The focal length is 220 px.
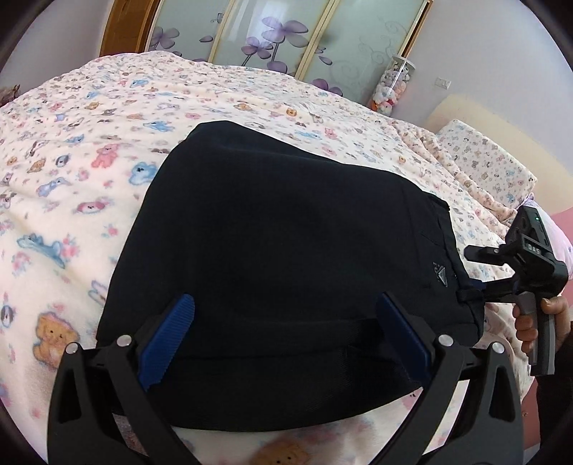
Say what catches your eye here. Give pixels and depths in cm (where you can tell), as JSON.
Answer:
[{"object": "bed", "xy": [71, 161]}, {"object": "black pants", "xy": [279, 250], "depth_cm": 13.1}]

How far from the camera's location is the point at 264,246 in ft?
0.424

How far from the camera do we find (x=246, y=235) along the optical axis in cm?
13.0

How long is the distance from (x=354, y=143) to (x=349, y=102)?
72.2 centimetres

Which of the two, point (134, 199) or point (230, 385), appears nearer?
point (230, 385)

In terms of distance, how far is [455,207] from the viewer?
0.455m

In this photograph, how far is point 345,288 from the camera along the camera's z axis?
0.426 ft

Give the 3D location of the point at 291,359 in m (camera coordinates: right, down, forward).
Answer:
(0.003, 0.061, 0.094)

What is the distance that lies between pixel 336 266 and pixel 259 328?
63mm

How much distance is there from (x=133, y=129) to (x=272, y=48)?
1.943 meters

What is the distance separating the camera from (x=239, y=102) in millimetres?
383

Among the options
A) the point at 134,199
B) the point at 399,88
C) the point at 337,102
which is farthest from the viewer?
the point at 399,88

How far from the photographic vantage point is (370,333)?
0.109 m

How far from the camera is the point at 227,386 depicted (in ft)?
0.254

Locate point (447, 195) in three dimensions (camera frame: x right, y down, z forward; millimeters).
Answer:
(458, -110, 494)

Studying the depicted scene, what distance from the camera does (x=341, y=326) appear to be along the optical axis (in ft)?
0.363

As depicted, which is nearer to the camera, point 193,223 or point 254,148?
point 193,223

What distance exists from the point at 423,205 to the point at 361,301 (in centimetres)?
15.9
